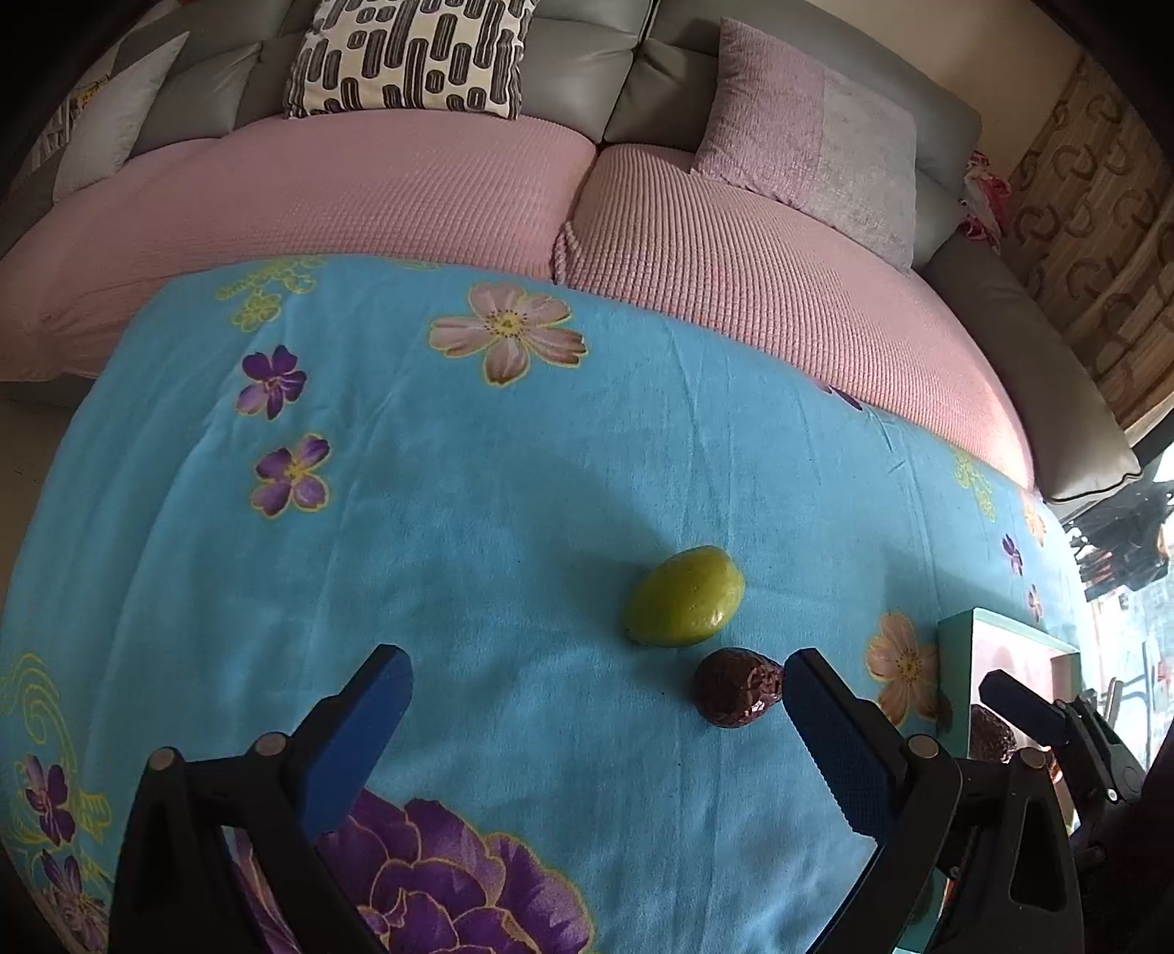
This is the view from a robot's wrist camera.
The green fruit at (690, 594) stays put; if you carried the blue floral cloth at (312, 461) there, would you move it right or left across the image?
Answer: right
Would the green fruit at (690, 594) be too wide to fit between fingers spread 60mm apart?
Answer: No
